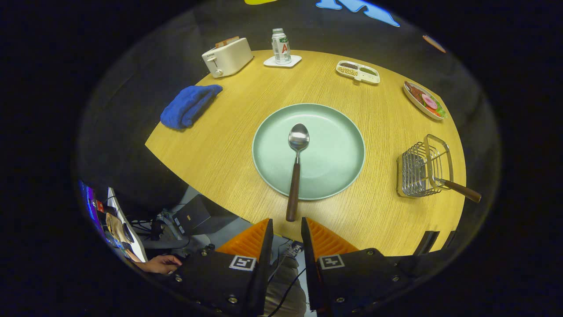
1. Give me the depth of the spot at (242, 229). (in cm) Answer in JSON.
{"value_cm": 100.5}
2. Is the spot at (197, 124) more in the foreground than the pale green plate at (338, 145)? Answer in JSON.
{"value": false}
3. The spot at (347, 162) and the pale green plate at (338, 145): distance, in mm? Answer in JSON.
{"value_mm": 44}
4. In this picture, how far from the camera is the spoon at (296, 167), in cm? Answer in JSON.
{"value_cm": 22.9}
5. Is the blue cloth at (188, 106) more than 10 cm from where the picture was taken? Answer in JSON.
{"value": true}
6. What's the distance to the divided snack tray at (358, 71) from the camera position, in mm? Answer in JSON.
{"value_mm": 350}
